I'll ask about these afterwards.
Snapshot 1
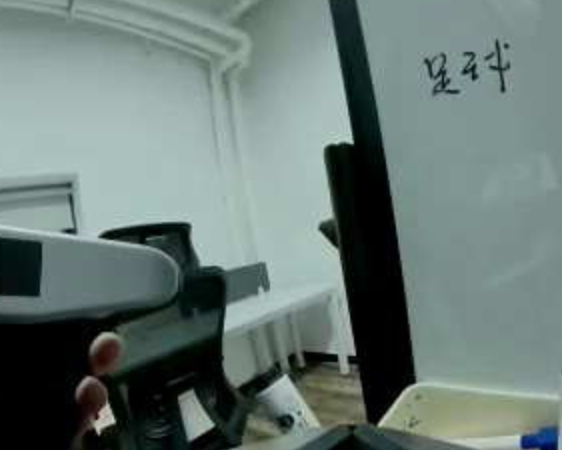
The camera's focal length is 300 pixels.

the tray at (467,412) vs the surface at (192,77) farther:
The surface at (192,77)
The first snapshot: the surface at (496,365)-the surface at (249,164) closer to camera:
The surface at (496,365)
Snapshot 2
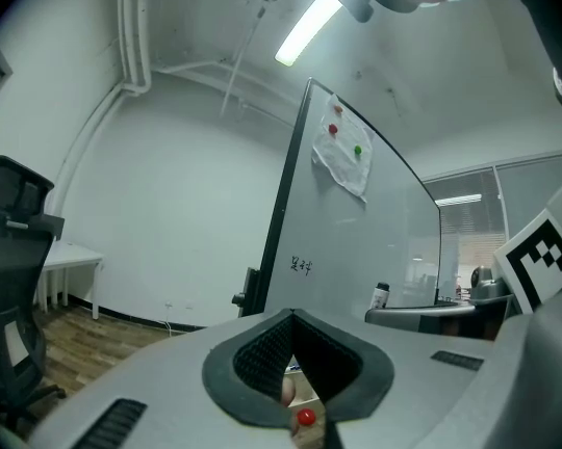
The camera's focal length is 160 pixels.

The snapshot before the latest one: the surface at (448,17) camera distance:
0.147 meters
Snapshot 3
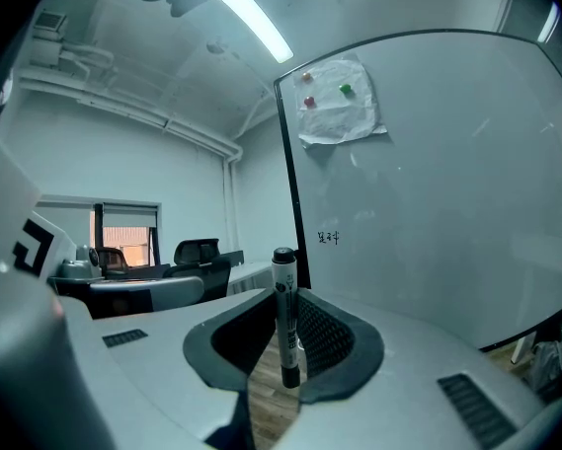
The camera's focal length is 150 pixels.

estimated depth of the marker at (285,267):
0.099 meters
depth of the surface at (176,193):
1.937 meters
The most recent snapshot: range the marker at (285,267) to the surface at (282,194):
2.394 meters
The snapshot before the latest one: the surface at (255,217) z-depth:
2.149 meters
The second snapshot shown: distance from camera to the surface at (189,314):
1.665 meters
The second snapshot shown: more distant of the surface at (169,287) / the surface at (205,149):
The surface at (205,149)
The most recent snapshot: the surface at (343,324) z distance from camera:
0.063 meters
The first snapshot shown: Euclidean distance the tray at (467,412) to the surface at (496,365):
0.038 meters
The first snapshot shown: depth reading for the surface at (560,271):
0.111 meters
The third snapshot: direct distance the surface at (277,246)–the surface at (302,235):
2.179 meters
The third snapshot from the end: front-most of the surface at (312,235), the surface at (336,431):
The surface at (336,431)
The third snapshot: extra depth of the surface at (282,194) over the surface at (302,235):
2.070 meters
